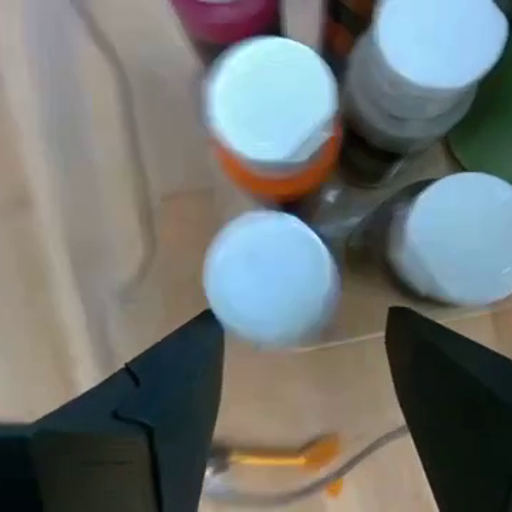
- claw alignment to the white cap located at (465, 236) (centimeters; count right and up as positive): [3, 3]
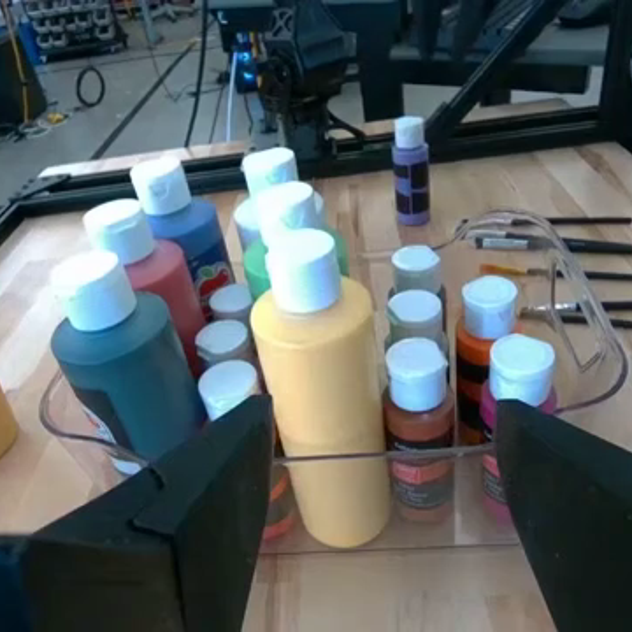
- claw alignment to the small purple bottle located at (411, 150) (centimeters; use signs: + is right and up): [6, 3]
